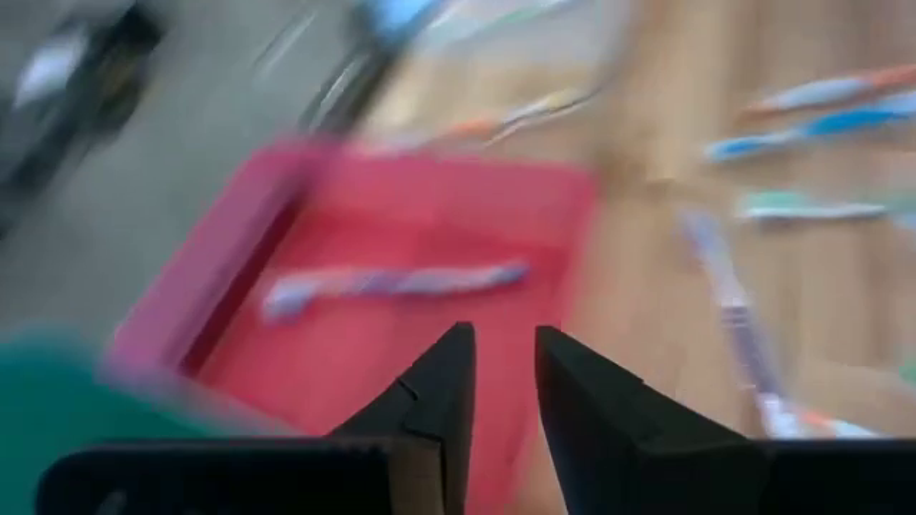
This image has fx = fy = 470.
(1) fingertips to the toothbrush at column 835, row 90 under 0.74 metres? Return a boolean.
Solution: true
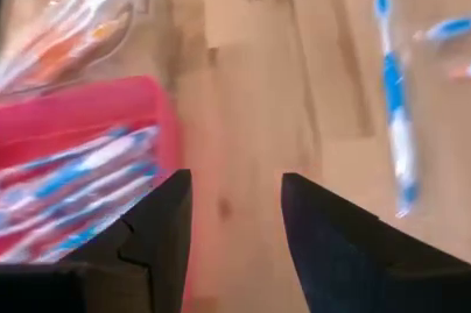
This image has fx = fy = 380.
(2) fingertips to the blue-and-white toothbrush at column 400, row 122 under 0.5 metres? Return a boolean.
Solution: true
